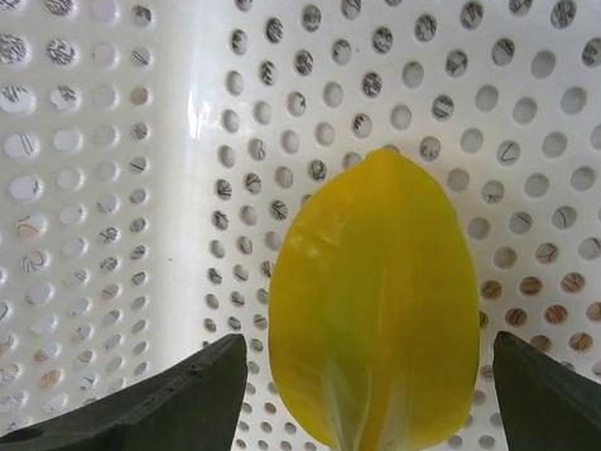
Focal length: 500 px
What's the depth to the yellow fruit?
The yellow fruit appears at a camera distance of 4.5 inches.
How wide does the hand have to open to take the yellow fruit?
The yellow fruit has a width of 2.5 inches.
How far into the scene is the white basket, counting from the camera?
Measured from the camera, the white basket is 6.2 inches away.
